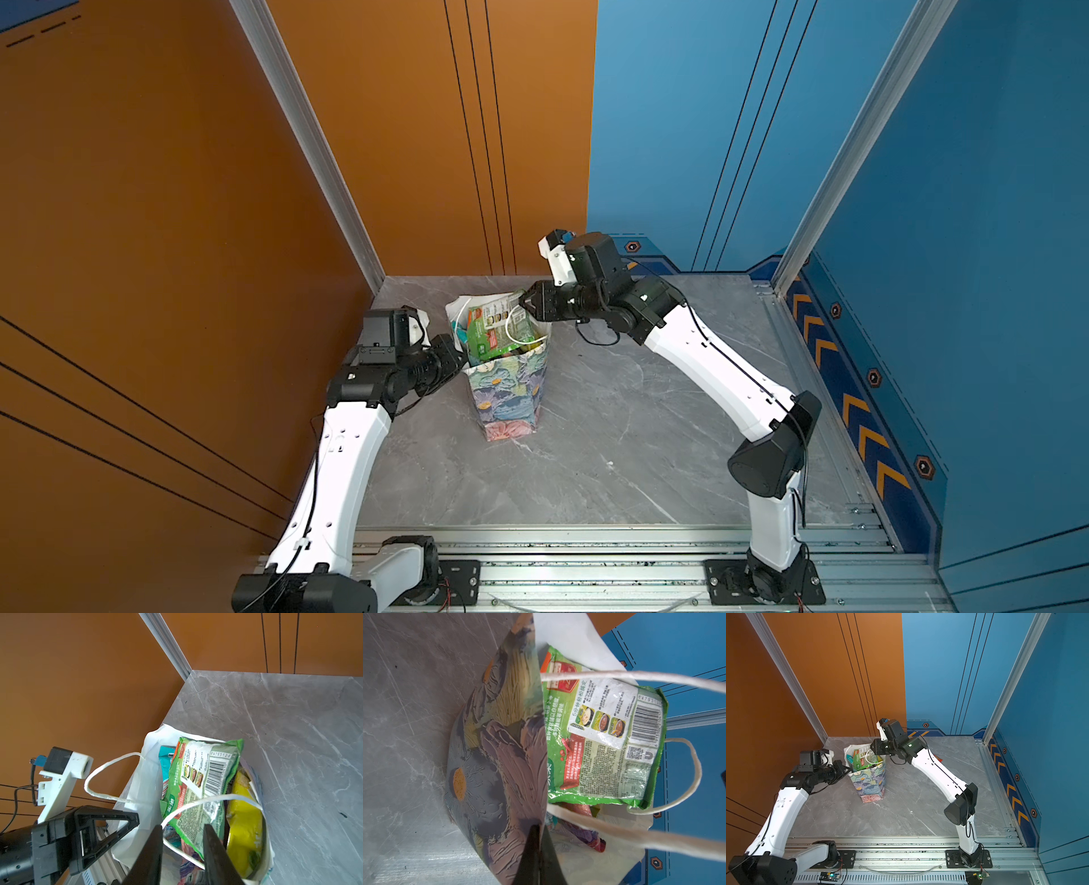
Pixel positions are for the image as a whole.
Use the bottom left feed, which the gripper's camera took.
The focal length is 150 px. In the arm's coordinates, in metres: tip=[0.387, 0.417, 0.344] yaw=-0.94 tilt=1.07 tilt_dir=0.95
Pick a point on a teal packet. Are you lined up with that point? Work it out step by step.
Teal packet: pixel (165, 764)
Going straight down, the gripper lands at: (257, 838)
Error right in the picture ≈ -0.101 m
Error up in the picture ≈ 0.107 m
Picture right, in the arm's axes = (cos(yaw), sin(yaw)) = (cos(-0.94), sin(-0.94)) = (0.590, -0.808)
Picture up, in the arm's axes = (-sin(yaw), cos(yaw)) = (0.808, 0.590)
Move = error right · picture right + error up · picture up = -0.101 · (0.590, -0.808) + 0.107 · (0.808, 0.590) = (0.027, 0.145) m
New position = tip + move = (0.387, 0.417) + (0.027, 0.145) = (0.414, 0.562) m
Length of the move = √(0.027² + 0.145²) = 0.147 m
Lined up (within 0.02 m)? 0.147 ≥ 0.02, so no
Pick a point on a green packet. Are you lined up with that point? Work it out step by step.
Green packet: pixel (200, 782)
Going straight down, the gripper lands at: (257, 838)
Error right in the picture ≈ -0.020 m
Error up in the picture ≈ 0.054 m
Picture right, in the arm's axes = (cos(yaw), sin(yaw)) = (cos(-0.94), sin(-0.94)) = (0.590, -0.808)
Picture up, in the arm's axes = (-sin(yaw), cos(yaw)) = (0.808, 0.590)
Move = error right · picture right + error up · picture up = -0.020 · (0.590, -0.808) + 0.054 · (0.808, 0.590) = (0.032, 0.048) m
New position = tip + move = (0.387, 0.417) + (0.032, 0.048) = (0.419, 0.465) m
Length of the move = √(0.032² + 0.048²) = 0.058 m
Lined up (within 0.02 m)? 0.058 ≥ 0.02, so no
